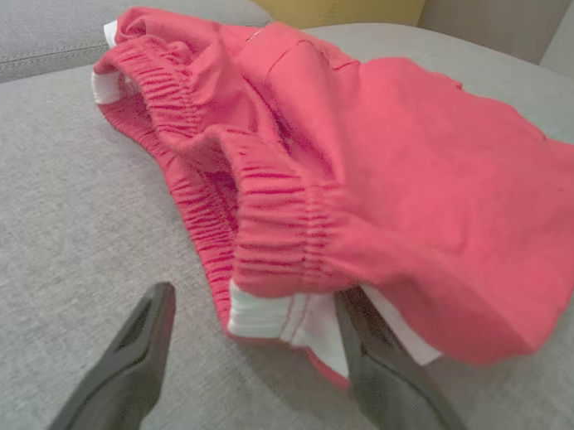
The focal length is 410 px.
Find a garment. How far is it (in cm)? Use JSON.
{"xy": [308, 133], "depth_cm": 14.9}
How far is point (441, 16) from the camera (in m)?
0.773
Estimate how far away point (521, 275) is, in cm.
15.1
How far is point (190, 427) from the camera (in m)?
0.111
